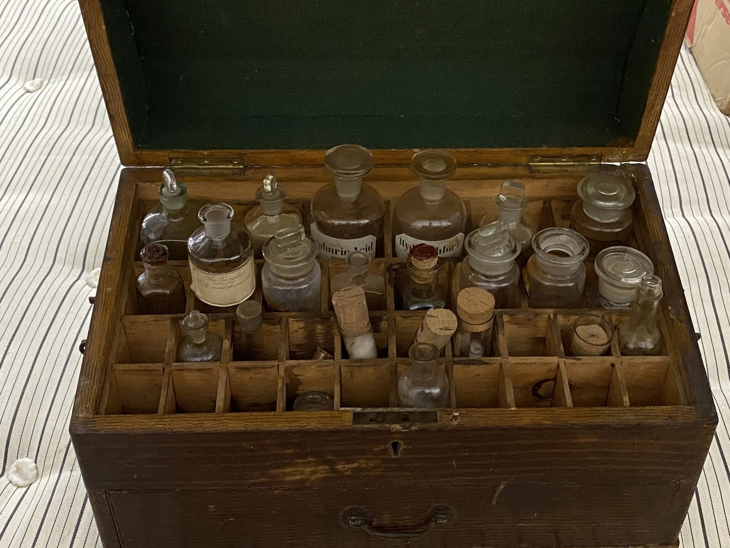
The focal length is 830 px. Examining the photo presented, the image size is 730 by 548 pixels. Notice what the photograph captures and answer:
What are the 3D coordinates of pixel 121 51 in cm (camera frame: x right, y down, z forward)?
(-28, -26, 96)

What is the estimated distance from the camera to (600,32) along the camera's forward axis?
1.01 m

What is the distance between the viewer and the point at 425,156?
954mm

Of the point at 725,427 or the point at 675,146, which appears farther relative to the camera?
the point at 675,146

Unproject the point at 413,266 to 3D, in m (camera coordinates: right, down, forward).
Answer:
(0.05, -0.01, 0.86)

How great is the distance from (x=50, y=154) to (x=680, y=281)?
1.04 m

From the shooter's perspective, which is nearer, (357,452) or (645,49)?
(357,452)

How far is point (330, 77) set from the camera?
3.46 ft

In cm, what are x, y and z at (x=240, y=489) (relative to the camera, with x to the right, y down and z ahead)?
(-12, 21, 82)

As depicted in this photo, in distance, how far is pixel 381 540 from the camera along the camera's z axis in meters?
0.90

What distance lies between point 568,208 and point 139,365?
22.4 inches

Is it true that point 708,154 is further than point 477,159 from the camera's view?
Yes

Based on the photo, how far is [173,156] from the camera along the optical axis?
102 cm

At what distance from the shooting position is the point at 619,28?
1004 mm

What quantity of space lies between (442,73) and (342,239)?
0.86 feet

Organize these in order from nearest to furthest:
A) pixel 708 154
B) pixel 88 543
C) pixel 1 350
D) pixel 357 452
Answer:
pixel 357 452, pixel 88 543, pixel 1 350, pixel 708 154

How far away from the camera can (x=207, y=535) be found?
88cm

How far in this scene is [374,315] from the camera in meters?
0.91

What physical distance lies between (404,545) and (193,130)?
572mm

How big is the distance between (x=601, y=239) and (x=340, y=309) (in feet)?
1.20

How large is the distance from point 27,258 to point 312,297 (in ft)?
1.79

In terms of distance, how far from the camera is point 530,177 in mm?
1048

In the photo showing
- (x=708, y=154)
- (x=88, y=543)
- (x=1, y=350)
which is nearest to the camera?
(x=88, y=543)
